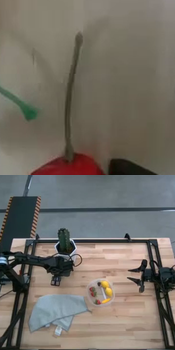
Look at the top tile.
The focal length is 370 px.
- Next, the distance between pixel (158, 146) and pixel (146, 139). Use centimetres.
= 0.5
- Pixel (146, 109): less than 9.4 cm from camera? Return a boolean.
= false
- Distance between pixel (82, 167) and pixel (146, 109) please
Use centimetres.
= 2.8
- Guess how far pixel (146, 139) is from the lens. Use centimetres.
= 12.4
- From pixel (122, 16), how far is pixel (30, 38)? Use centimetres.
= 2.7
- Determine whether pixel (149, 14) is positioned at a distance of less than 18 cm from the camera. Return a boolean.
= true
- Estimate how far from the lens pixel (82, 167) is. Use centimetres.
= 11.0
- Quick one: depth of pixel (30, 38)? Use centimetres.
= 11.3
